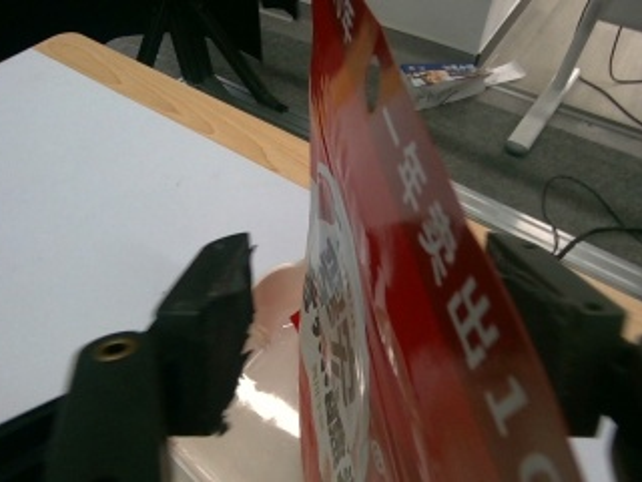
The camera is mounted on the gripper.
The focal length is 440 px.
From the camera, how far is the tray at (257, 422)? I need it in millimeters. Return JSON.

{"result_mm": 246}

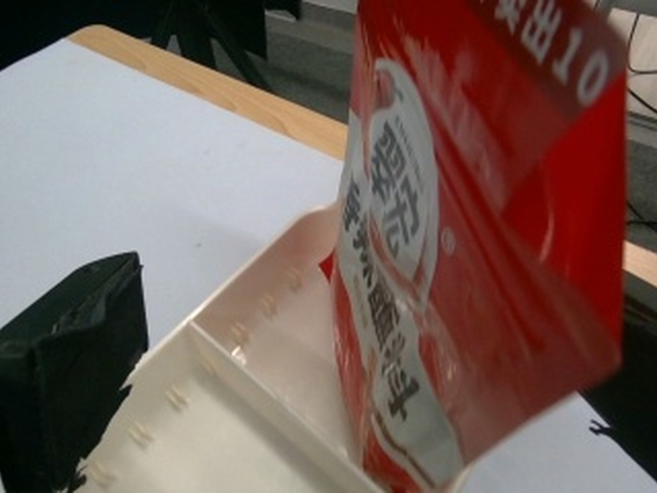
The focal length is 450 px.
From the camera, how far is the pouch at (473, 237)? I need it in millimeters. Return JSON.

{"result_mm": 82}

